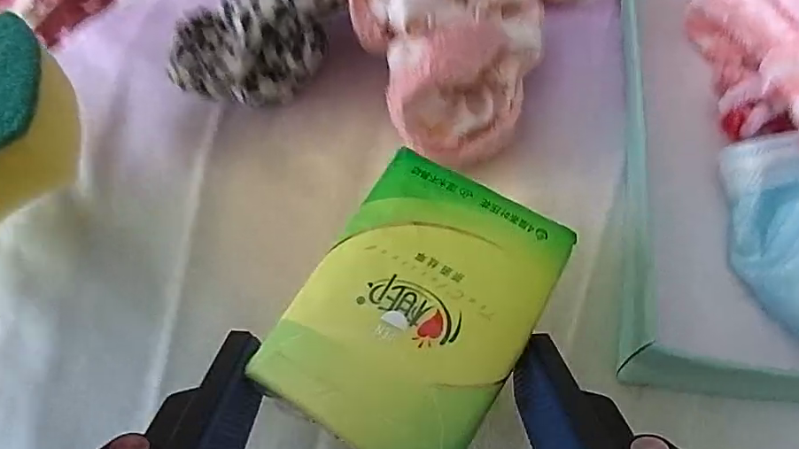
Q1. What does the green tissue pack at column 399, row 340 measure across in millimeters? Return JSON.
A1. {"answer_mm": 45}

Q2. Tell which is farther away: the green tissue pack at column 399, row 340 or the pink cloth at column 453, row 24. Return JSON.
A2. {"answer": "pink cloth"}

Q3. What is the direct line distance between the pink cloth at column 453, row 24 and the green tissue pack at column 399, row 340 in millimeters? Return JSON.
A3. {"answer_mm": 106}

